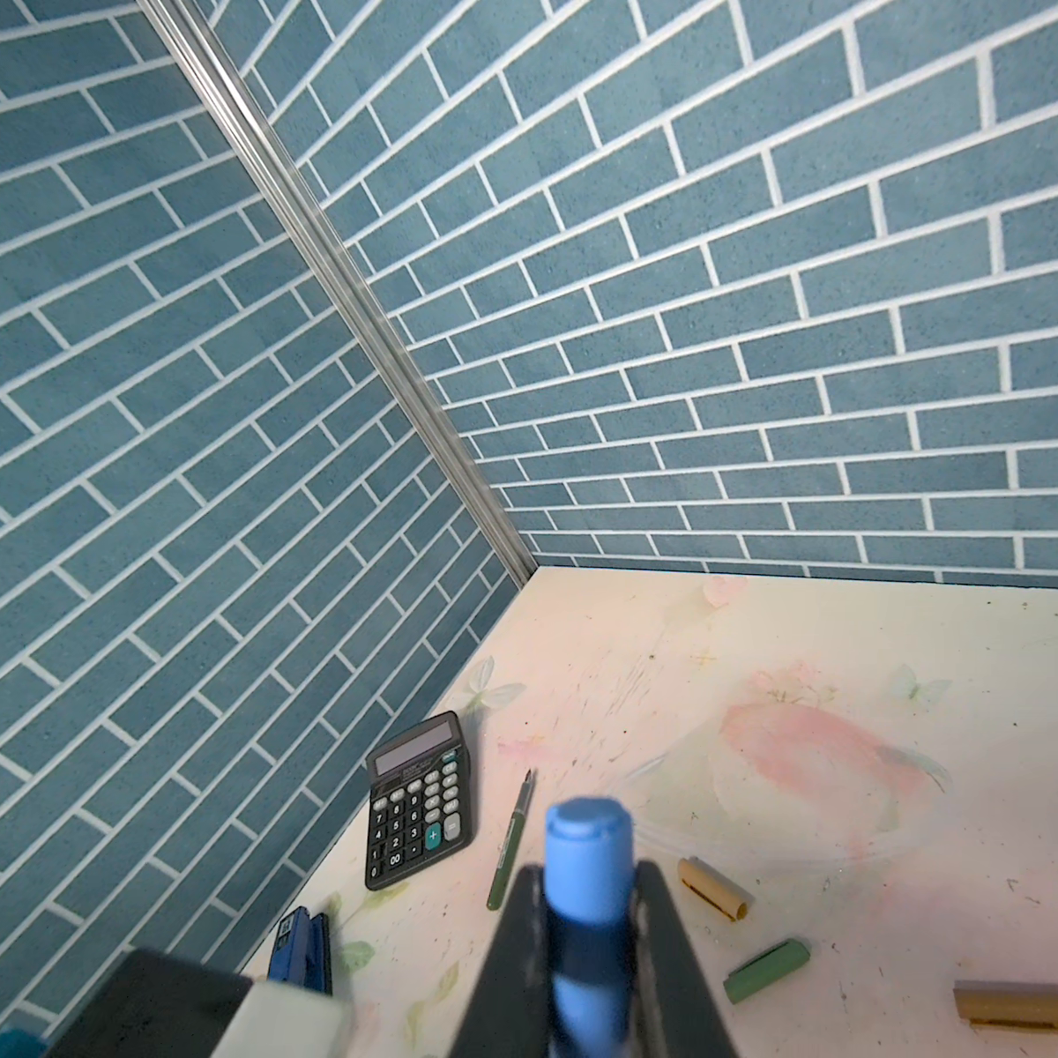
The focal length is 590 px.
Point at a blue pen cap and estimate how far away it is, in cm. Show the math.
Pixel: (587, 843)
Edges: (545, 861), (633, 861)
Size in the image = 633 − 545 = 88 px
Physical size ≈ 1.2 cm
Distance from the camera = focal length × physical size / size in the image = 590 × 1.2 / 88 = 8.0 cm
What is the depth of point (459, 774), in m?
0.621
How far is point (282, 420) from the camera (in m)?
0.668
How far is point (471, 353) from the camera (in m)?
0.694
